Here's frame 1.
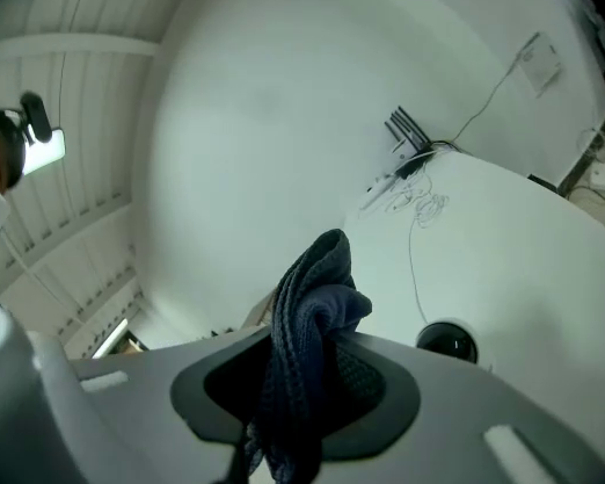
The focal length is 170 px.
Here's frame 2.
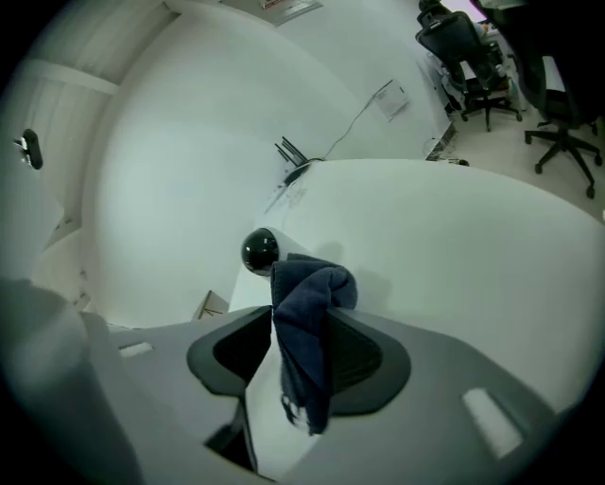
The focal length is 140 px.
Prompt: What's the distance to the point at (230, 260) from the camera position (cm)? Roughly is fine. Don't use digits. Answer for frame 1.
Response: One hundred fifty-one centimetres

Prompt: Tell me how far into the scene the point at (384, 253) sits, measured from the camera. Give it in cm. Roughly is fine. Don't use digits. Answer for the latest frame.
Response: Fourteen centimetres

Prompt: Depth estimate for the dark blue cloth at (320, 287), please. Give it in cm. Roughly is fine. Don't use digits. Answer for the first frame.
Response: Ten centimetres

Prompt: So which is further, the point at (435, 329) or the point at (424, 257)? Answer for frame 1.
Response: The point at (424, 257)

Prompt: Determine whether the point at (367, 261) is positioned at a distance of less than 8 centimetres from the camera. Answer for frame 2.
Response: No

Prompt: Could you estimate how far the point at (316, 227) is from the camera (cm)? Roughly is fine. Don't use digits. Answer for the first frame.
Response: One hundred fourteen centimetres

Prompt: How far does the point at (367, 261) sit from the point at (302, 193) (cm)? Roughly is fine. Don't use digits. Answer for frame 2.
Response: Forty-three centimetres

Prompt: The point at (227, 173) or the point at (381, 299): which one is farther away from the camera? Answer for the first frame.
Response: The point at (227, 173)

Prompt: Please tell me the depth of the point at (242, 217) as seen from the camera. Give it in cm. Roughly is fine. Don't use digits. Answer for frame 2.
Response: One hundred seven centimetres

